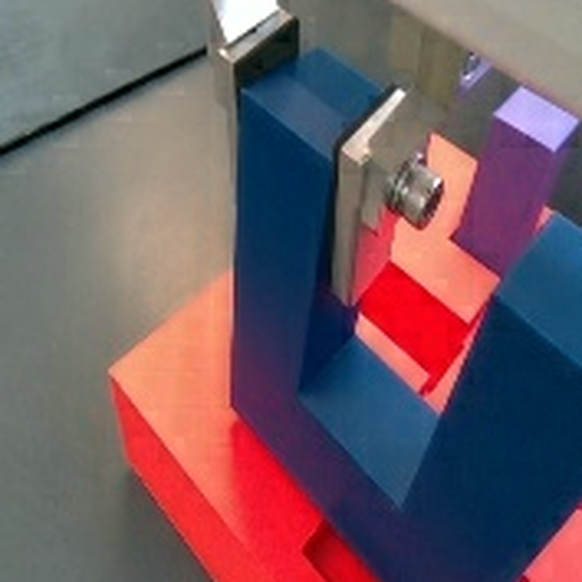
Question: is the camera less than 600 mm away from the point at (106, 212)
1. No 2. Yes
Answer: 2

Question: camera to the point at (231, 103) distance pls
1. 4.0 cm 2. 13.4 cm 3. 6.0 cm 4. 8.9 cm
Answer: 2

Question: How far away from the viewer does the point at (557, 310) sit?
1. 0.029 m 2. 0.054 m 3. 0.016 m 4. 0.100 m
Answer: 4

